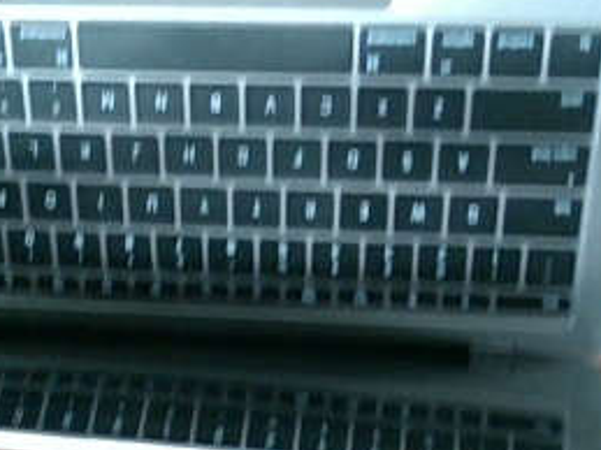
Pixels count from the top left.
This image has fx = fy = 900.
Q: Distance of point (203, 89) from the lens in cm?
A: 30 centimeters.
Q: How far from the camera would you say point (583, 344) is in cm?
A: 33 centimeters.
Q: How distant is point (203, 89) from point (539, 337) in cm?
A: 15 centimeters.
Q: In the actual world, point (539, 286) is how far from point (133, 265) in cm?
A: 15 centimeters.
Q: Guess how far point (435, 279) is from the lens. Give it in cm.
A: 32 centimeters.
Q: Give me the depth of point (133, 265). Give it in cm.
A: 33 centimeters.
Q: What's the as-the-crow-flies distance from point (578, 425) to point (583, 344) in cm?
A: 7 centimeters.
